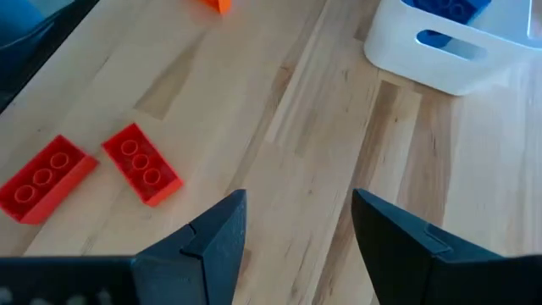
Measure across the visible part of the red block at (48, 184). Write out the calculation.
Physical size ≈ 3.6 cm
Edge pixels: (28, 164), (63, 198)
Size in the image = sqrt((63 - 28)^2 + (198 - 164)^2) = 49 px
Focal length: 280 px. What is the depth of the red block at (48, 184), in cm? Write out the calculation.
Depth = focal length * physical size / size in the image = 280 * 3.6 / 49 = 20.6 cm
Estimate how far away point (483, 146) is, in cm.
27.1
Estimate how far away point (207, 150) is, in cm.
24.9
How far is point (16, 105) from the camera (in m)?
0.249
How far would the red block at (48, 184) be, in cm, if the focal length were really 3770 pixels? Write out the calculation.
Depth = focal length * physical size / size in the image = 3770 * 3.6 / 49 = 277.0 cm
